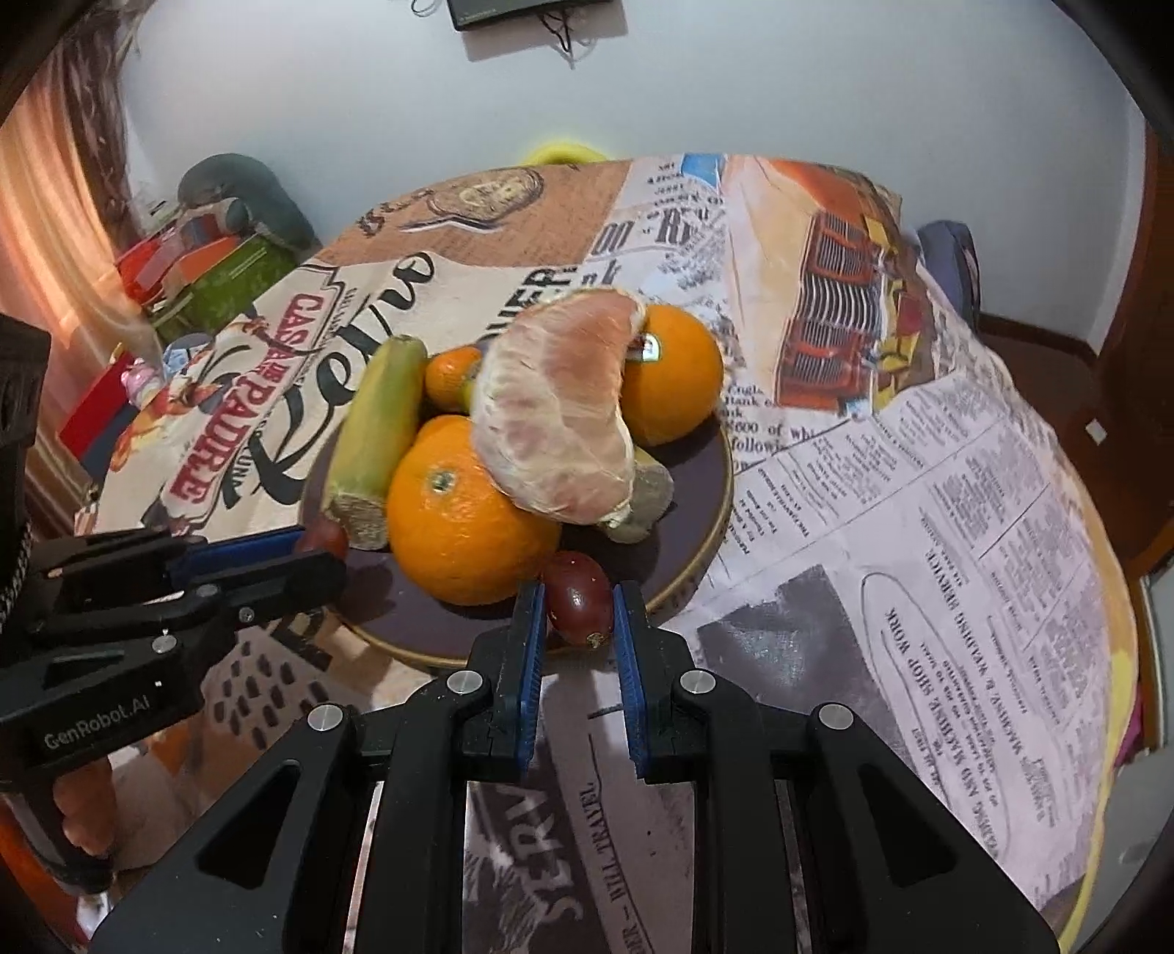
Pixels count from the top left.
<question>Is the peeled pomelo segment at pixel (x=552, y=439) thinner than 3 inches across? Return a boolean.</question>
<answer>True</answer>
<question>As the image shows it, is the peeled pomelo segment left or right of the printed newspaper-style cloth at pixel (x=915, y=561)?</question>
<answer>Left</answer>
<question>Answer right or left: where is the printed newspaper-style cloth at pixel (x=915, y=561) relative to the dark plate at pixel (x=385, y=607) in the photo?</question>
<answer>Right</answer>
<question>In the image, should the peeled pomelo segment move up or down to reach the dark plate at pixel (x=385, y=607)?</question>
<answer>Down</answer>
